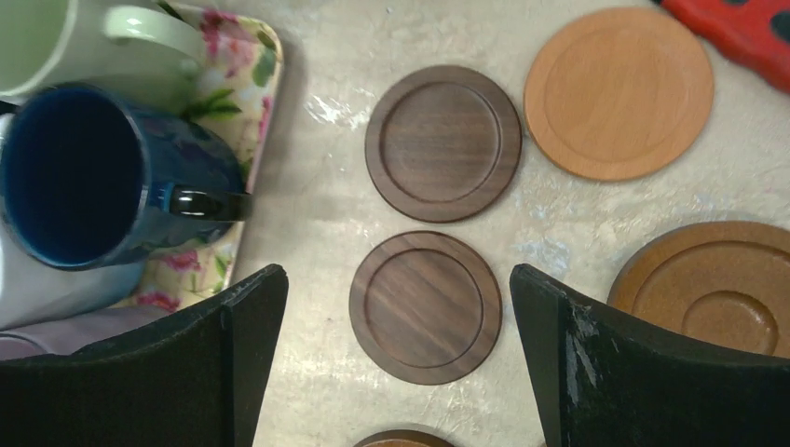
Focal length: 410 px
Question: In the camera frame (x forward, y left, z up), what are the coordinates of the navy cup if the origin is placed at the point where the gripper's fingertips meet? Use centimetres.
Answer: (8.4, 16.2, 4.1)

